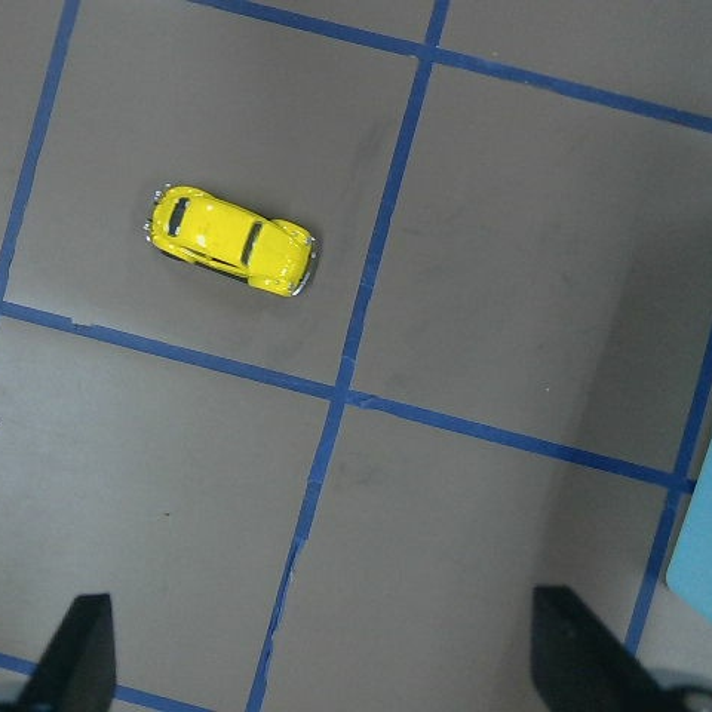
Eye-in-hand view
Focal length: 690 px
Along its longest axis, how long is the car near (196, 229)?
11.4 centimeters
